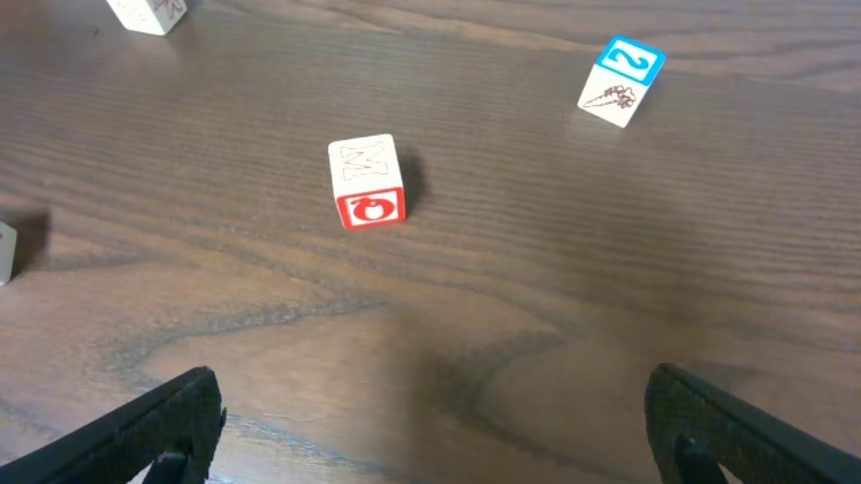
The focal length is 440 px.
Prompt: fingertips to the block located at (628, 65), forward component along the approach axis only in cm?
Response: approximately 16.8 centimeters

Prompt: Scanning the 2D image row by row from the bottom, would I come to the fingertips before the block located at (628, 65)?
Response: yes

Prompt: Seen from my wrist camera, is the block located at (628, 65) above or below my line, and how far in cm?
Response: 6.1 centimeters up

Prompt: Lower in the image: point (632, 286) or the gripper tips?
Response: the gripper tips

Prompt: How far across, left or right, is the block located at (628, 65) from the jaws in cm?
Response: 10.3 centimeters to the right

